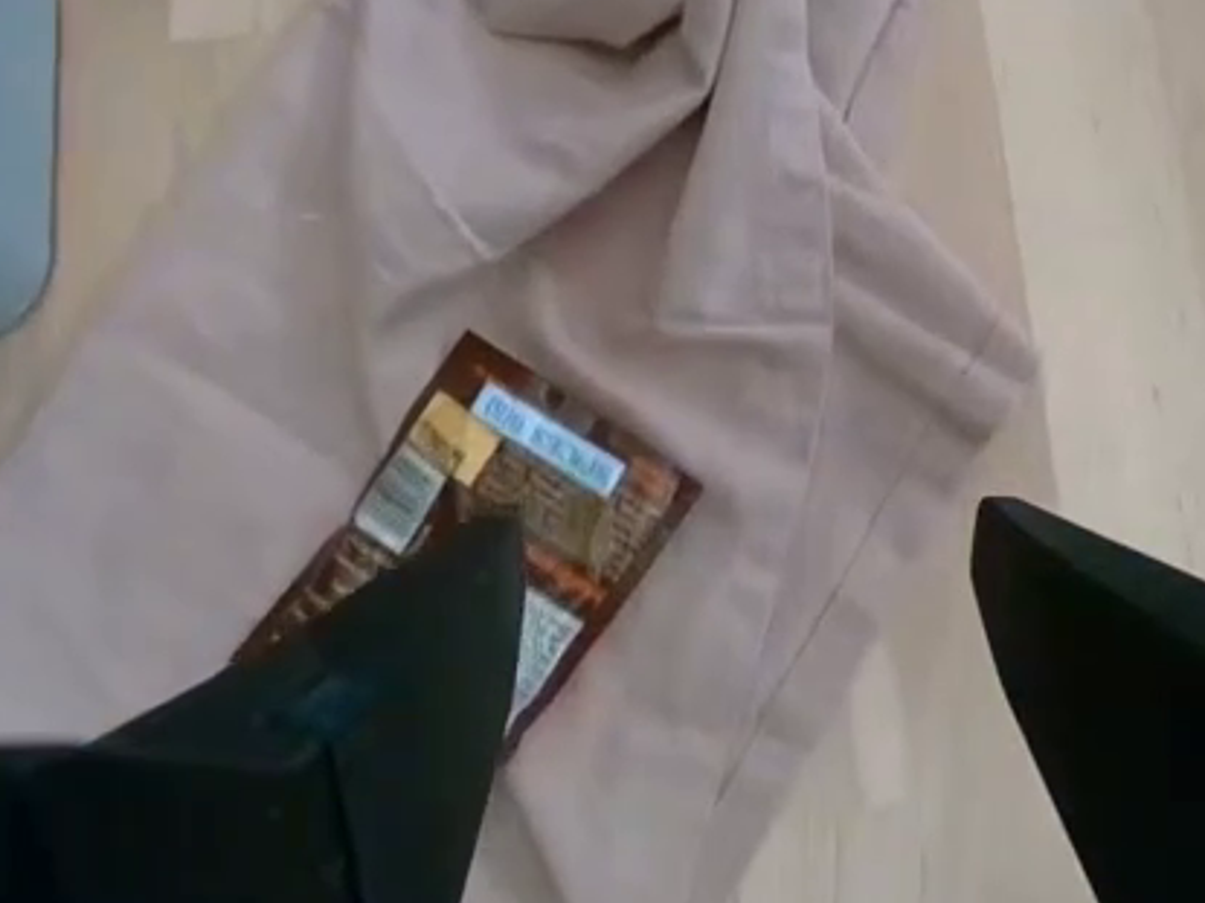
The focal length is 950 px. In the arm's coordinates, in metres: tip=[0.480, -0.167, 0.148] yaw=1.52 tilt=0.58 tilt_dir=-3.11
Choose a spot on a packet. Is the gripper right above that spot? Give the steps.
Packet: pixel (570, 518)
Going straight down, the gripper lands at: (728, 580)
Gap right in the image: about -0.040 m
Gap up in the image: about 0.016 m
Image right, in the arm's axes = (cos(yaw), sin(yaw)) = (cos(1.52), sin(1.52)) = (0.051, 0.999)
Image up, in the arm's axes = (-sin(yaw), cos(yaw)) = (-0.999, 0.051)
Move = gap right * image right + gap up * image up = -0.040 * (0.051, 0.999) + 0.016 * (-0.999, 0.051) = (-0.018, -0.039) m
New position = tip + move = (0.480, -0.167) + (-0.018, -0.039) = (0.462, -0.206) m
Length of the move = sqrt((-0.018)^2 + (-0.039)^2) = 0.043 m
Lined up (within 0.02 m)? 0.043 >= 0.02, so no
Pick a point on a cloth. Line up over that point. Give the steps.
Cloth: pixel (686, 251)
Going straight down, the gripper lands at: (728, 580)
Gap right in the image: about -0.009 m
Gap up in the image: about 0.083 m
Image right, in the arm's axes = (cos(yaw), sin(yaw)) = (cos(1.52), sin(1.52)) = (0.051, 0.999)
Image up, in the arm's axes = (-sin(yaw), cos(yaw)) = (-0.999, 0.051)
Move = gap right * image right + gap up * image up = -0.009 * (0.051, 0.999) + 0.083 * (-0.999, 0.051) = (-0.083, -0.005) m
New position = tip + move = (0.480, -0.167) + (-0.083, -0.005) = (0.397, -0.172) m
Length of the move = sqrt((-0.083)^2 + (-0.005)^2) = 0.083 m
Lined up to begin with (within 0.02 m)? 0.083 >= 0.02, so no
